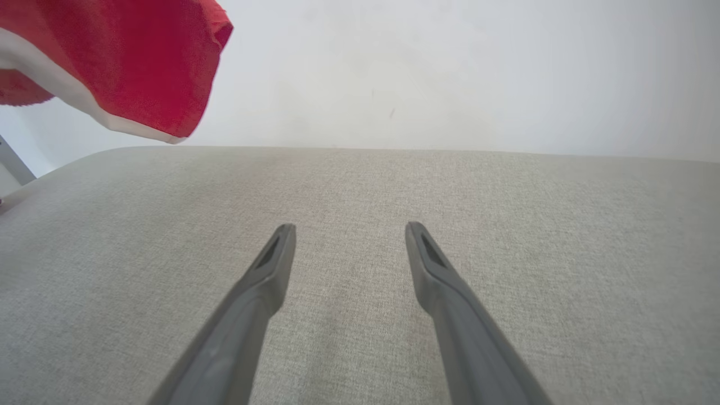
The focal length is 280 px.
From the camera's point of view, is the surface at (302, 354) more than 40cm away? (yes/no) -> No
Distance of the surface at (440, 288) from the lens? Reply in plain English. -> About 8.0cm from the camera.
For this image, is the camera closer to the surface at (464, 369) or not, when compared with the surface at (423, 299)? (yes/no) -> Yes
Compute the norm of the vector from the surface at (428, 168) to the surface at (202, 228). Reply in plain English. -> Straight line: 23.3cm.
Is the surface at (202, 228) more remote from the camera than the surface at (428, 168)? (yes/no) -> No
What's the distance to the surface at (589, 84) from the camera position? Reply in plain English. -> The surface at (589, 84) sits about 38.8cm away.
